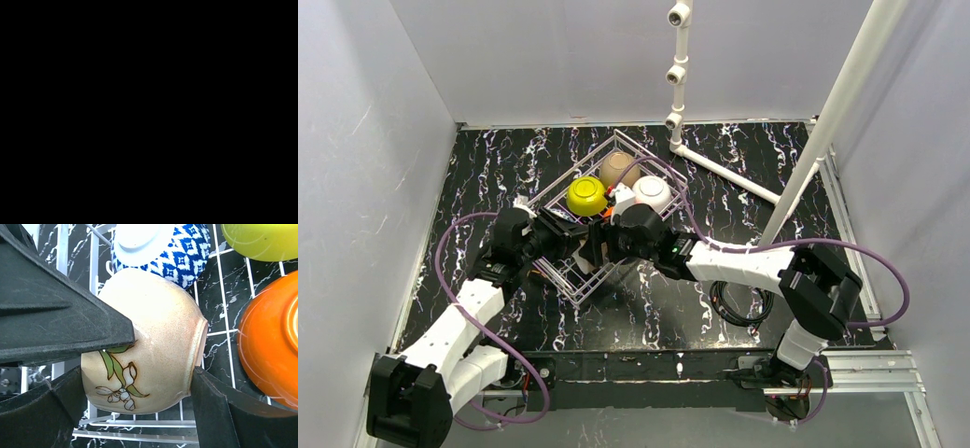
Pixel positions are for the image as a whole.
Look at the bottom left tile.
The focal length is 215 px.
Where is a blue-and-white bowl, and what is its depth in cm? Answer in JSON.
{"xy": [171, 249], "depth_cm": 19.8}
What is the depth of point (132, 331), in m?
0.112
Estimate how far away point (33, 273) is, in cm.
11.0
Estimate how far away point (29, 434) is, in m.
0.075
